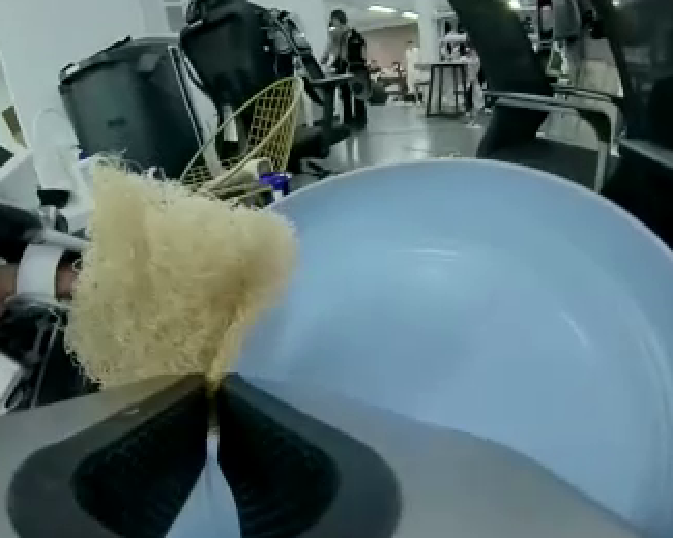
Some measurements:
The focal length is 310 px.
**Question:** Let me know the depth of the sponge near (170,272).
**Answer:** 95 millimetres

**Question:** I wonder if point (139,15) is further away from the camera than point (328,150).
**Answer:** yes

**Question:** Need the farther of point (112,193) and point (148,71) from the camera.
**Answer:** point (148,71)

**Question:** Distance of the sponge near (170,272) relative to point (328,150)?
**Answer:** 1328 millimetres

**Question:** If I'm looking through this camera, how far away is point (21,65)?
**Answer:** 811 millimetres

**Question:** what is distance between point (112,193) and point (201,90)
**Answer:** 1632 millimetres

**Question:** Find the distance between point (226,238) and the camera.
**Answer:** 97 millimetres

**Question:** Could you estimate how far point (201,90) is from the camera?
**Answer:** 1333 millimetres

